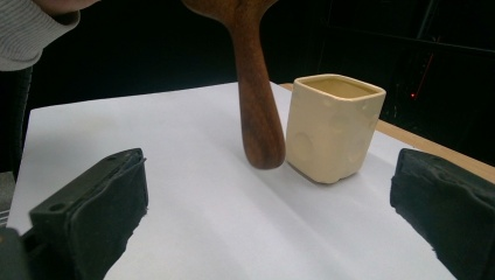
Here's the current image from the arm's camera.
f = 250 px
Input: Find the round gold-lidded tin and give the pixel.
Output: Not found
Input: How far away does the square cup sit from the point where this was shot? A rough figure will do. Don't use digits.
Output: Twenty-six centimetres
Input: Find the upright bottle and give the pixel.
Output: No upright bottle visible
